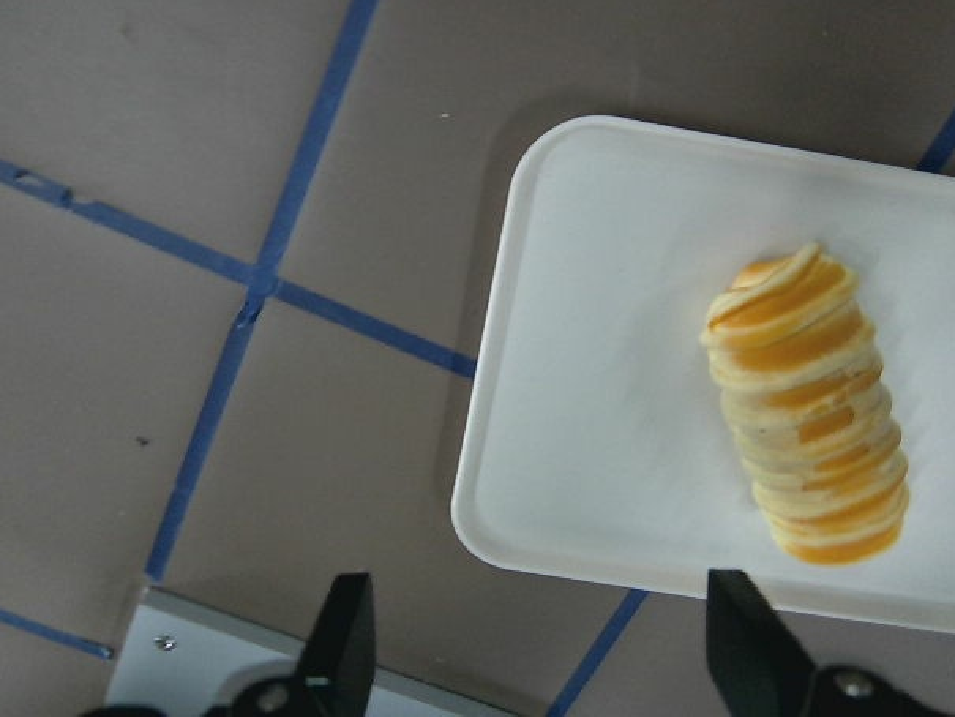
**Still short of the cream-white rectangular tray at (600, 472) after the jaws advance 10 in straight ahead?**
no

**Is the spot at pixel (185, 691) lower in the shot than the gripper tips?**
yes

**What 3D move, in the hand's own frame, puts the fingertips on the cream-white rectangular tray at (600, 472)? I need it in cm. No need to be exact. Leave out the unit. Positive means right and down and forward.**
(+4, +3, +19)

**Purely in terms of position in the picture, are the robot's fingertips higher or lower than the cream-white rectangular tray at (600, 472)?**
lower

